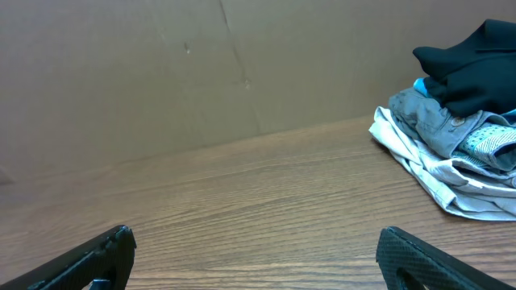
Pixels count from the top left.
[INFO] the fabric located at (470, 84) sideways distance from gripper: 26.8 centimetres right
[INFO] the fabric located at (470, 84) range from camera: 32.5 centimetres
